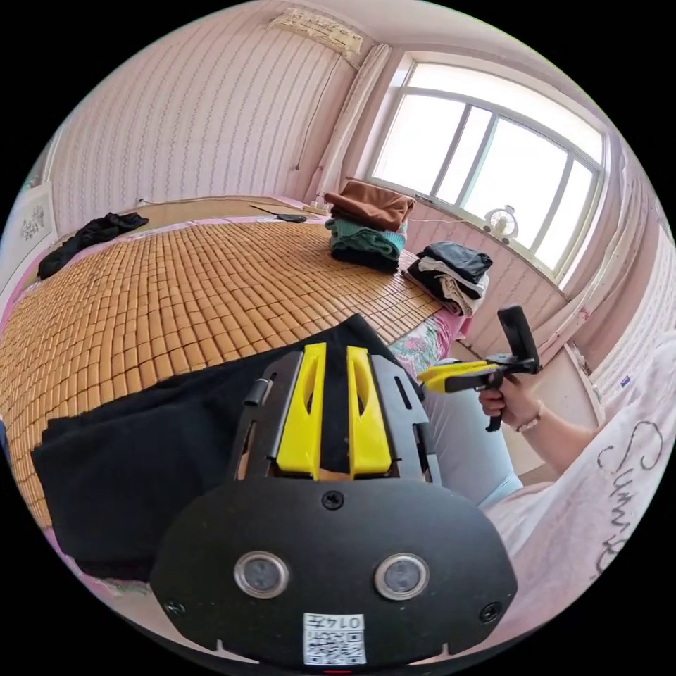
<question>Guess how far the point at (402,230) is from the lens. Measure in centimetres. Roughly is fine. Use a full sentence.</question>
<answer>The point at (402,230) has a depth from the camera of 77 cm.</answer>
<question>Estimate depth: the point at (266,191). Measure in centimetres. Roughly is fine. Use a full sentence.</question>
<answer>The camera sees the point at (266,191) at a depth of 194 cm.</answer>
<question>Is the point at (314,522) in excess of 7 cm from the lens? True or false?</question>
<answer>false</answer>
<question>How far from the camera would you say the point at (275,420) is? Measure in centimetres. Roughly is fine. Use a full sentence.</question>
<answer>Relative to the camera, the point at (275,420) sits at a depth of 7 cm.</answer>
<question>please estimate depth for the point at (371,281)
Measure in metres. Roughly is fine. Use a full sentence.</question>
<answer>The z-distance from the camera to the point at (371,281) is 0.73 m.</answer>
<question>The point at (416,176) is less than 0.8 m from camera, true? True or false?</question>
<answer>false</answer>
